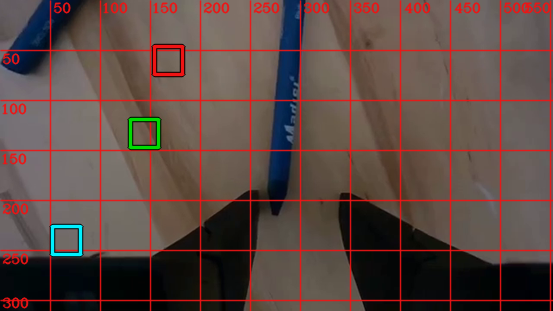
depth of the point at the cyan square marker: 4 inches
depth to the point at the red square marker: 4 inches
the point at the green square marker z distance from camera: 4 inches
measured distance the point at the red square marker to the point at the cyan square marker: 3 inches
